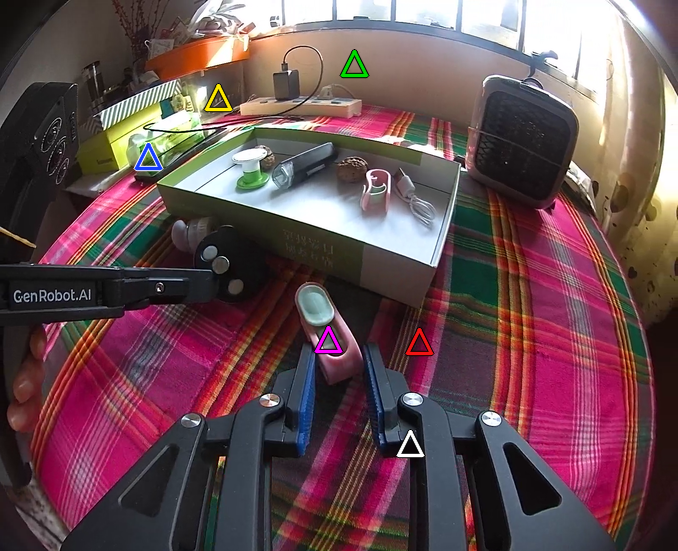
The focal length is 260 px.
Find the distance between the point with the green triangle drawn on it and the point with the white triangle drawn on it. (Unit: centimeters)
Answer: 65.8
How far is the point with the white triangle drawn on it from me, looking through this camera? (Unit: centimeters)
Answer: 6.6
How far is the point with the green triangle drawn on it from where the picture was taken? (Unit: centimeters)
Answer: 43.2
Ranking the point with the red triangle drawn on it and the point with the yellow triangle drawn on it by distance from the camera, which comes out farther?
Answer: point with the yellow triangle drawn on it
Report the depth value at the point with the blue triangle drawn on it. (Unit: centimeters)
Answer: 30.4
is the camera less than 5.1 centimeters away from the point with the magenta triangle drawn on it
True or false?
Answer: False
